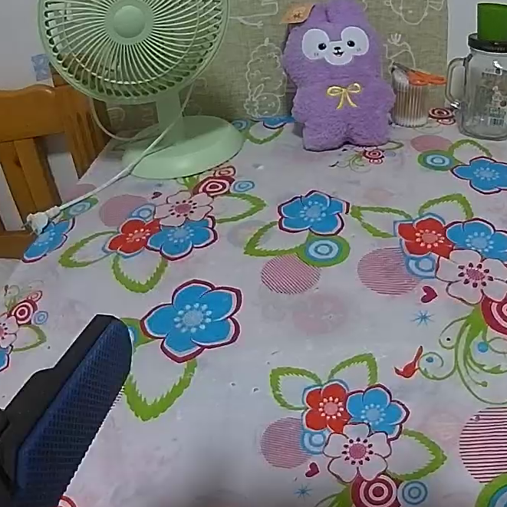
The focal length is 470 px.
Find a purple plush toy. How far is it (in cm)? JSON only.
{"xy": [338, 75], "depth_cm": 61.2}
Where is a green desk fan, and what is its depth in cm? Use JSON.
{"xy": [135, 18], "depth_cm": 44.4}
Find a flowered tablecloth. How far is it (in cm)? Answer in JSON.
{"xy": [319, 309], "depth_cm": 37.5}
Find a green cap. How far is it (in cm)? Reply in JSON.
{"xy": [496, 22], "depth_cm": 57.3}
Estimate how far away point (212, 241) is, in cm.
46.6
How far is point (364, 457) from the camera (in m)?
0.26
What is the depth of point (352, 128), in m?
0.62
